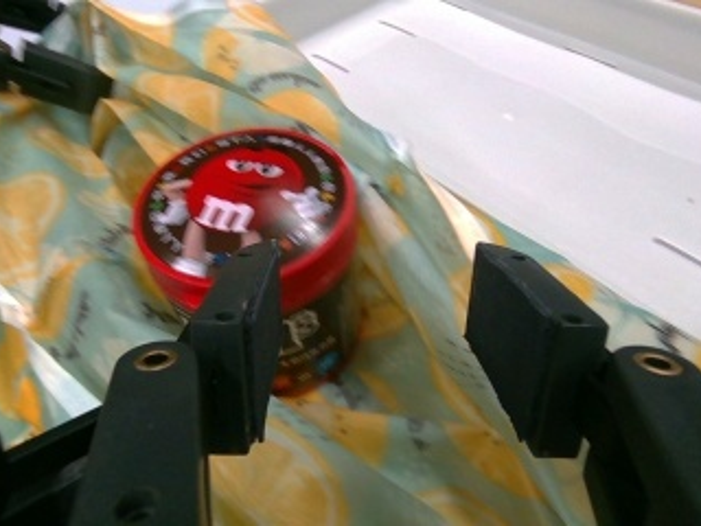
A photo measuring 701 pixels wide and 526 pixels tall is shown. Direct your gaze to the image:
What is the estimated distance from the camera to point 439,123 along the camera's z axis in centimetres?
26.8

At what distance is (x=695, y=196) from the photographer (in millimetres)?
228

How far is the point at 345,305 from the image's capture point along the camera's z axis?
15.5 centimetres

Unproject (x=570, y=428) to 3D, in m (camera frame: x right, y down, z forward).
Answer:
(0.036, 0.027, 0.079)

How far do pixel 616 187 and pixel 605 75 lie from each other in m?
0.10

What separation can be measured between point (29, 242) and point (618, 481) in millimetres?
169

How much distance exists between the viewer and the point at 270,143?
14.7 centimetres

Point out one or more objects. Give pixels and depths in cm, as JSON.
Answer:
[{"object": "red candy tin", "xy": [244, 215], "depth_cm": 12.8}]

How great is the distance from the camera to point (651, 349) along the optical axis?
0.234 ft

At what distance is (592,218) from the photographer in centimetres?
22.2

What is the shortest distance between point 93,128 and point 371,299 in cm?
15.0

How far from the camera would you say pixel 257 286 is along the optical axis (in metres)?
0.08

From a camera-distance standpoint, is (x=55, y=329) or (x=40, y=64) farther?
(x=40, y=64)

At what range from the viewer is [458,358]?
0.457ft

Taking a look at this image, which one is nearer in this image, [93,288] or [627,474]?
[627,474]

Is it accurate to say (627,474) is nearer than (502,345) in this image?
Yes

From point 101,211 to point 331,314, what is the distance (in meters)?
0.09

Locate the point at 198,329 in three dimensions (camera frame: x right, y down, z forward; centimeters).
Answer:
(-2.3, 1.0, 7.0)
